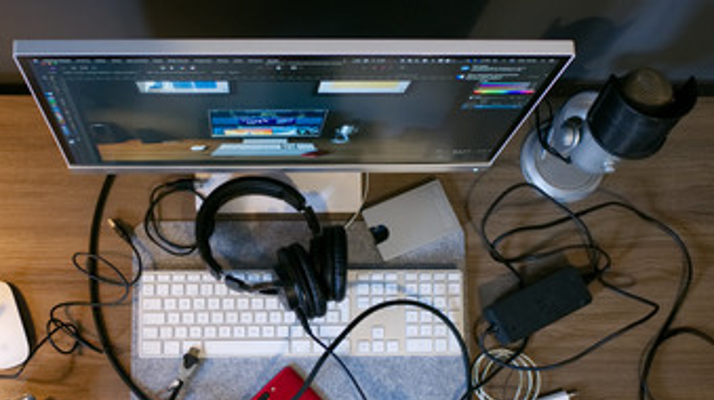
Prompt: What distance separates the gray felt desk mat at (239,380) from the black headphones at (291,260)? A rough figure will do. Spell it out.
Response: Nineteen centimetres.

Prompt: Work out how far the black headphones is from the camera's viewpoint. A rough figure will do. Spell it out.
Response: Ninety centimetres.

Prompt: At what distance from the camera does the white keyboard at (281,333) appear? A rough figure will do. Spell it out.
Response: Ninety-nine centimetres.

